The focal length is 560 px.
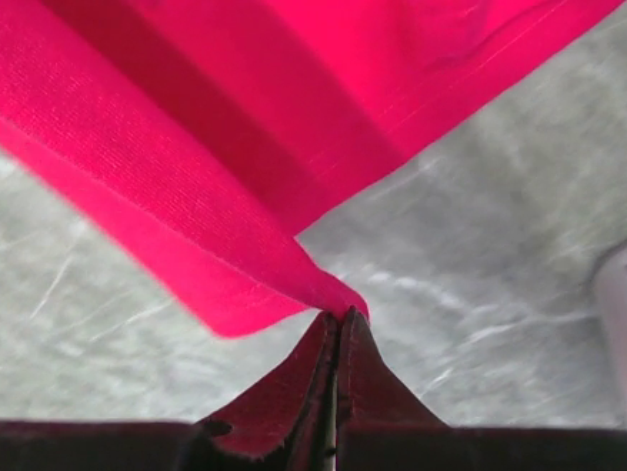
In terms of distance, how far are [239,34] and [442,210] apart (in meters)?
0.096

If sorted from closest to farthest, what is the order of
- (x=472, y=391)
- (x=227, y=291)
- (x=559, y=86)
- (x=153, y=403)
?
(x=559, y=86)
(x=227, y=291)
(x=153, y=403)
(x=472, y=391)

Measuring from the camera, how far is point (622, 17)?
172 millimetres

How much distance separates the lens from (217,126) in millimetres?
180

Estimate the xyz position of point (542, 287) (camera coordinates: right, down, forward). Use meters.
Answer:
(0.100, 0.023, 0.239)

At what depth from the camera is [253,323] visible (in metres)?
0.228

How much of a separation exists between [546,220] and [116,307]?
171mm

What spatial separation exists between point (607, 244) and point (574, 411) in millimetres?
120

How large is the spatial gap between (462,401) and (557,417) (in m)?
0.065

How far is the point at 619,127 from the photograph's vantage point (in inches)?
7.70

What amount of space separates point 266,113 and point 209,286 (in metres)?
0.070

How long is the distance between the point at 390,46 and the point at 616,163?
103mm

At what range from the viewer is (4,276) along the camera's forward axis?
20.8cm

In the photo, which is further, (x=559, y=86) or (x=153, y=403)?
(x=153, y=403)

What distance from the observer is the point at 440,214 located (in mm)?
210

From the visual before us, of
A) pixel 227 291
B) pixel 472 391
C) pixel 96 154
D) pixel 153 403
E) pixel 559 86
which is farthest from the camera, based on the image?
pixel 472 391

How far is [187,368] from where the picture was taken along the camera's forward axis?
24.5 cm

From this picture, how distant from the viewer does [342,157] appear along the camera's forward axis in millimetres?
191

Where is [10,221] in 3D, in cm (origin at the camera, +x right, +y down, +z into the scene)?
(-10.0, -0.4, 19.5)

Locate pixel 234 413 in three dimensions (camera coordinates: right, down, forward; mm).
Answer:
(-11, 26, 82)

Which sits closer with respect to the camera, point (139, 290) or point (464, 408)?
point (139, 290)

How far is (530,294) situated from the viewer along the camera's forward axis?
0.241 m

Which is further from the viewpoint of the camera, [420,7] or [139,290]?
[139,290]
